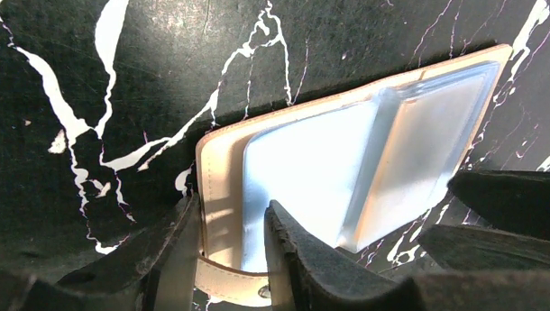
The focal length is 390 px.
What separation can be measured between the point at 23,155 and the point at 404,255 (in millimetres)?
266

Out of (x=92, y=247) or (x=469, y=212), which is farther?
(x=469, y=212)

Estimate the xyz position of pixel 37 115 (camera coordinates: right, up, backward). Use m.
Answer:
(-0.063, 0.011, -0.097)

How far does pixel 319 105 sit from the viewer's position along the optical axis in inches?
5.71

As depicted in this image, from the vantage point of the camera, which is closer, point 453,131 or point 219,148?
point 219,148

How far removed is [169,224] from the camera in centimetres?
10.7

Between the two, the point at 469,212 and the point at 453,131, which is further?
the point at 469,212

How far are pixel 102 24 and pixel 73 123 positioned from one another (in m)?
0.029

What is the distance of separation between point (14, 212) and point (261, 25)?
93 millimetres

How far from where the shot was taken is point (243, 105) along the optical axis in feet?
0.435

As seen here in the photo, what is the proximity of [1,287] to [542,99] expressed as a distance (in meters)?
0.297

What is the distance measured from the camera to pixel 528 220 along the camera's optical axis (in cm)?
19.4

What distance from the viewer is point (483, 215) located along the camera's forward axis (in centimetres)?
20.5

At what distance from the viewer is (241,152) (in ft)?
0.444

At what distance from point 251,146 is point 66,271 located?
3.19 inches

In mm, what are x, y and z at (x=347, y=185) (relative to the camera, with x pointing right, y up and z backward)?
(32, -13, -178)

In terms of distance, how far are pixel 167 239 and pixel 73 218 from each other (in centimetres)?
4.8

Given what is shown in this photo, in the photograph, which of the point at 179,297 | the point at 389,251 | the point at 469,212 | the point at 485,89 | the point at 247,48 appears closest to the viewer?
the point at 179,297

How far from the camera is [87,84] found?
0.100 metres

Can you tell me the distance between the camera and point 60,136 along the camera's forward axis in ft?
0.341

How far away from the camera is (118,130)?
4.43 inches

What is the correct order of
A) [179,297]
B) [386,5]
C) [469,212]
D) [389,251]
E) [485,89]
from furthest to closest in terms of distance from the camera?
[469,212]
[389,251]
[485,89]
[386,5]
[179,297]

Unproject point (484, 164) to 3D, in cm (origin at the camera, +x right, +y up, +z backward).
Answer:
(13.8, -0.6, -27.2)
